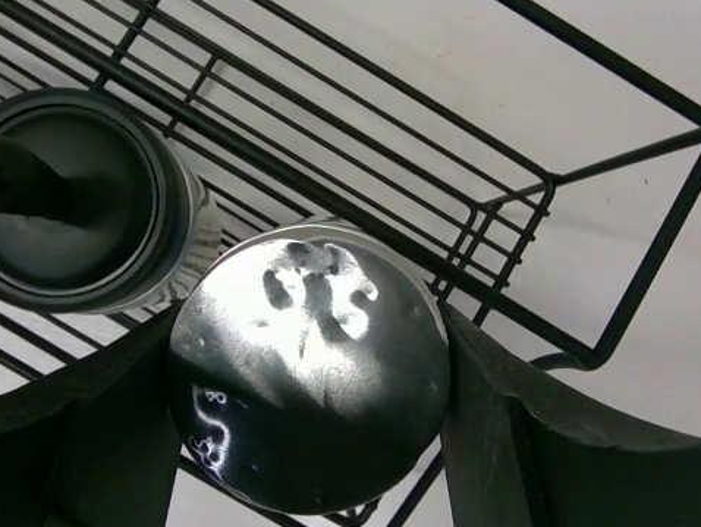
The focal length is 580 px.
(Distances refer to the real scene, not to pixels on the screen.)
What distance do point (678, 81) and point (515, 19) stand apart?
0.133 metres

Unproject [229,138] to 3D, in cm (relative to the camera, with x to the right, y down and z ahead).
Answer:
(-3.4, -3.5, 15.8)

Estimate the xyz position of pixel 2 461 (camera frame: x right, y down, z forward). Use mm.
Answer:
(-39, 22, 63)

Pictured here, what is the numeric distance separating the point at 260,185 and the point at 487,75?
184 millimetres

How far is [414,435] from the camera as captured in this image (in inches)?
4.60

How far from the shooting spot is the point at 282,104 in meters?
0.402

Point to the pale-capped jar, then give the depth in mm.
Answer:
(311,363), 115 mm

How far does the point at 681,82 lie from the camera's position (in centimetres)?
43.2

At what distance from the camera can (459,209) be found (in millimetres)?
414

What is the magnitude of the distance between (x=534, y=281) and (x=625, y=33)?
20.0cm

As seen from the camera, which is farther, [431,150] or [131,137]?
[431,150]

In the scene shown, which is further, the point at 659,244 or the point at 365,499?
the point at 659,244

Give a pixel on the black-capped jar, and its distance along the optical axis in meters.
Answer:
(75, 201), 0.148 meters

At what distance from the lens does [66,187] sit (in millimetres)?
143

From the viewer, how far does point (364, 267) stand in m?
0.117

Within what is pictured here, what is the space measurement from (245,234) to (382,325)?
0.963 ft

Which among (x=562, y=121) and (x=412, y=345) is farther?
(x=562, y=121)

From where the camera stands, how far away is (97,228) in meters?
0.149

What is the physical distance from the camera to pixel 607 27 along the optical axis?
427mm
